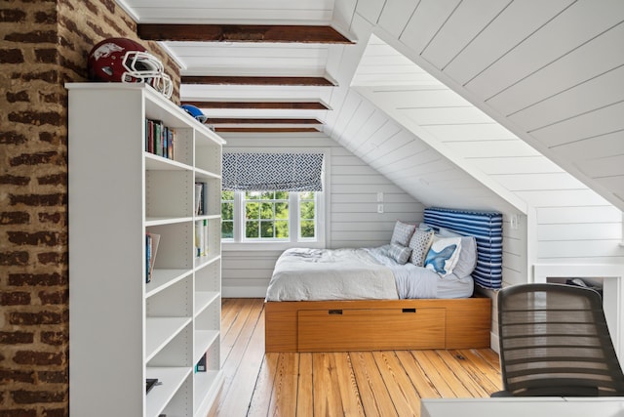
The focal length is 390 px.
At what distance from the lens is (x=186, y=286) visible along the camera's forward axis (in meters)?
2.21

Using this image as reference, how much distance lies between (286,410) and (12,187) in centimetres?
192

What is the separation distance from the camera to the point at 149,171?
221 cm

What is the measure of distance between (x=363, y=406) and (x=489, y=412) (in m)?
1.52

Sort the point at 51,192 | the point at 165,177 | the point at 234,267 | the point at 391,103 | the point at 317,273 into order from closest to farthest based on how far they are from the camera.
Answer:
the point at 51,192 < the point at 165,177 < the point at 391,103 < the point at 317,273 < the point at 234,267

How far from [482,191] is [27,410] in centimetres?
306

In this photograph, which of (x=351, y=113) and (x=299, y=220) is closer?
(x=351, y=113)

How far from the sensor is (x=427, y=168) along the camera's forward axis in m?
3.55

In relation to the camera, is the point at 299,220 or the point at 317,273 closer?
the point at 317,273

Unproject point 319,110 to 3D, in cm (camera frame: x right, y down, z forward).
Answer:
(7, -100, 402)

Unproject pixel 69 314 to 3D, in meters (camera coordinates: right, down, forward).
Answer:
(-0.97, 0.43, 1.58)

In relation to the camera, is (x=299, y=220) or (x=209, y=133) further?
(x=299, y=220)

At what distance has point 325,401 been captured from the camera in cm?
255

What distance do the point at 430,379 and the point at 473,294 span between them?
3.61ft

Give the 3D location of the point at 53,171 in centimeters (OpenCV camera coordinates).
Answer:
(-101, -14, 154)

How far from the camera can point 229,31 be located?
2.19 meters

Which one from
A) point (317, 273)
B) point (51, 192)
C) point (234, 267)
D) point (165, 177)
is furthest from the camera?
point (234, 267)

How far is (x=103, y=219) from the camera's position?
1.56 meters

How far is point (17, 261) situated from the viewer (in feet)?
5.10

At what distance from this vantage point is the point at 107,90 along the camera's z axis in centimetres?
156

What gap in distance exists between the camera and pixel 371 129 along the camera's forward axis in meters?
3.56

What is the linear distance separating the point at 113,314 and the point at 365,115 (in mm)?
2475

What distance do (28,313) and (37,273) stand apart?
0.17m
